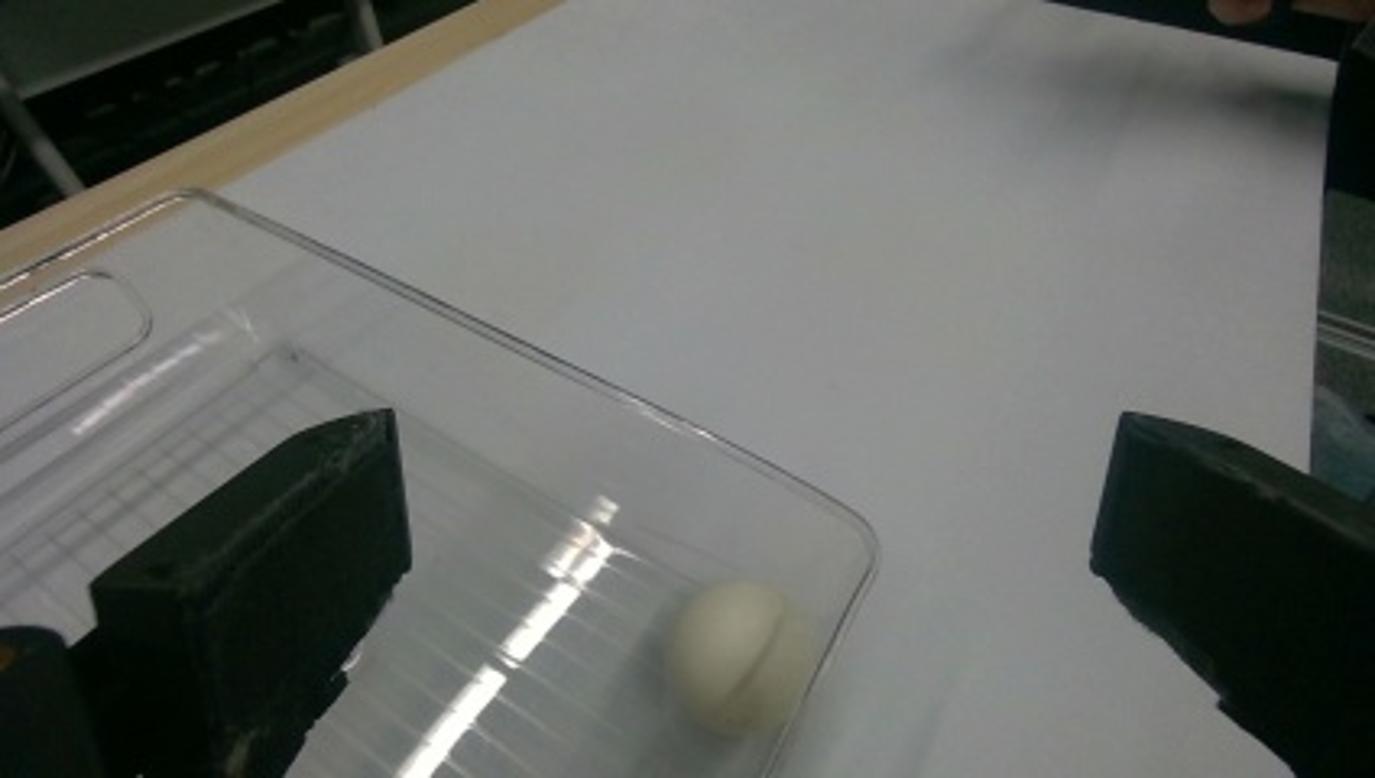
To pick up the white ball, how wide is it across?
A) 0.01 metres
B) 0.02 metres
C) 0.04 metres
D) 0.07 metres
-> C)
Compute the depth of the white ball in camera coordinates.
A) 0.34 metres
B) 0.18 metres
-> B)
